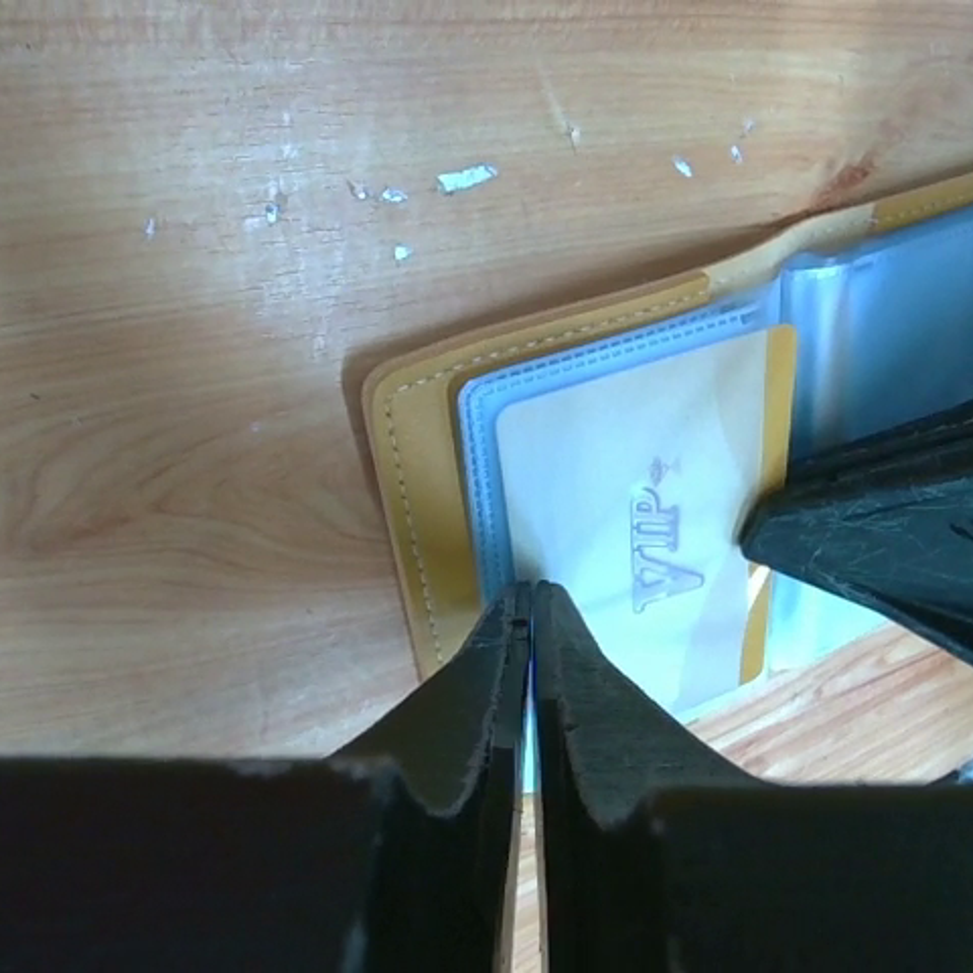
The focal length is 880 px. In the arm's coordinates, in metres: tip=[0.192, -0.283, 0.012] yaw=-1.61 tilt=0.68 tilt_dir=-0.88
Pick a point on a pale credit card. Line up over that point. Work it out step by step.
Pale credit card: at (637, 497)
Spot straight below the gripper: (505, 576)
Offset right in the picture: about 0.020 m
Offset up in the picture: about 0.015 m
Picture right, in the arm's axes = (cos(yaw), sin(yaw)) = (cos(-1.61), sin(-1.61)) = (-0.039, -0.999)
Picture up, in the arm's axes = (-sin(yaw), cos(yaw)) = (0.999, -0.039)
Move = offset right * picture right + offset up * picture up = 0.020 * (-0.039, -0.999) + 0.015 * (0.999, -0.039) = (0.014, -0.021) m
Target = tip + move = (0.192, -0.283) + (0.014, -0.021) = (0.206, -0.304) m
Length of the move = sqrt(0.014^2 + (-0.021)^2) = 0.025 m
Already lined up (within 0.02 m)? 0.025 >= 0.02, so no
